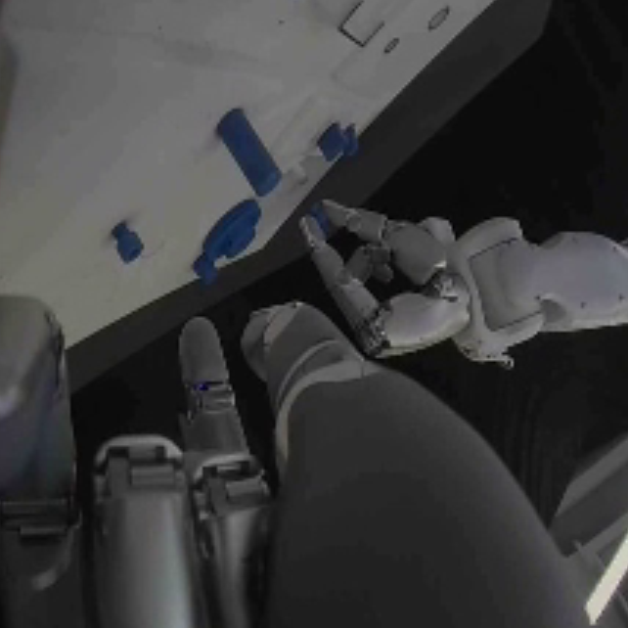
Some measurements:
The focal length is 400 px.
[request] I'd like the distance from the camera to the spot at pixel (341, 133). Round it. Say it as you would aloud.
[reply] thirteen inches
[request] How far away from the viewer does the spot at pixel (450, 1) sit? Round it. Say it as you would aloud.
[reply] eleven inches
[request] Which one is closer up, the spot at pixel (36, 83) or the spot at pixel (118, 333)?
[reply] the spot at pixel (36, 83)
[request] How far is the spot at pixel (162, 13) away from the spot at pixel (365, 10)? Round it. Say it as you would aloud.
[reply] four inches
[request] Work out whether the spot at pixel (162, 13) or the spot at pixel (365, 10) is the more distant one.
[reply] the spot at pixel (365, 10)
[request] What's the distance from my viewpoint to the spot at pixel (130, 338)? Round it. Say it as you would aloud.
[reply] sixteen inches
